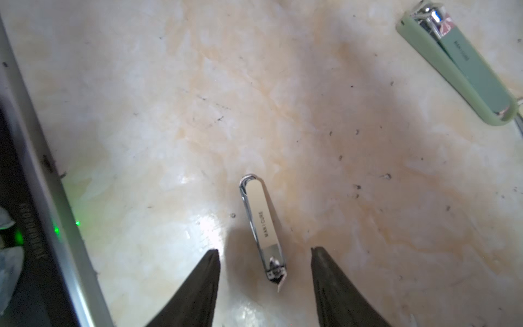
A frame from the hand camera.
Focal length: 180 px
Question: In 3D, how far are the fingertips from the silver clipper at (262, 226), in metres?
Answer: Roughly 0.02 m

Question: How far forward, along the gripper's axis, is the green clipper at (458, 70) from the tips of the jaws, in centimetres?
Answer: Roughly 6 cm

